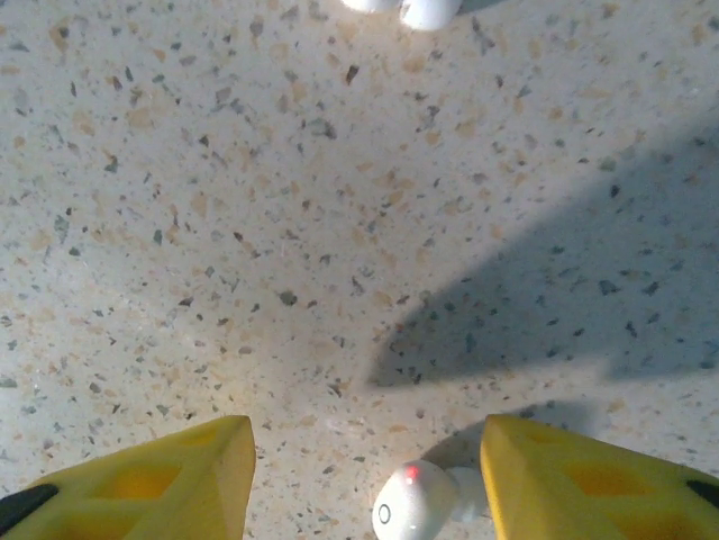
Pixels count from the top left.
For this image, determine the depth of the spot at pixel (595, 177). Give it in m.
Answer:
0.09 meters
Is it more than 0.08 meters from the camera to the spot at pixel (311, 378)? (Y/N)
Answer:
Y
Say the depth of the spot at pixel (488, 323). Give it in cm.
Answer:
10 centimeters
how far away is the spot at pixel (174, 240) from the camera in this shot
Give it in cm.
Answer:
9 centimeters
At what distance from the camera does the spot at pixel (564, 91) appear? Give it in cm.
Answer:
9 centimeters
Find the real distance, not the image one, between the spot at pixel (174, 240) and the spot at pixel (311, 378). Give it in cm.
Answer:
4 centimeters
